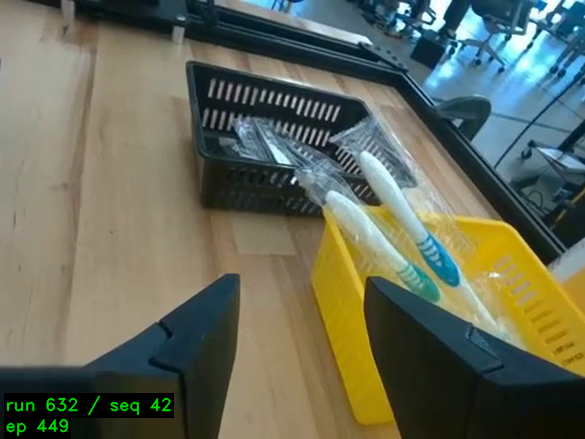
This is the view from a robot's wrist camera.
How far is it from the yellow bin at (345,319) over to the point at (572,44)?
About 4.63m apart.
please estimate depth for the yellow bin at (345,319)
The depth is 0.20m.
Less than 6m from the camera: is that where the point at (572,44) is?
Yes.
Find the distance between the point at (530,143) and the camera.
2.93m from the camera.
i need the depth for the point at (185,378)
About 0.06m from the camera.
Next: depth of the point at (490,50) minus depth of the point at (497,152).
Around 1.05m deeper.
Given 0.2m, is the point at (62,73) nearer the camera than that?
No.
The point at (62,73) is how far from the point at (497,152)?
roughly 3.01m
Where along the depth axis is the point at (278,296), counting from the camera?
Estimated at 0.24m.
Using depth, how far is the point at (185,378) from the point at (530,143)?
Approximately 3.40m.
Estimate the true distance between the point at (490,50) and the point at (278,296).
Just about 4.43m.
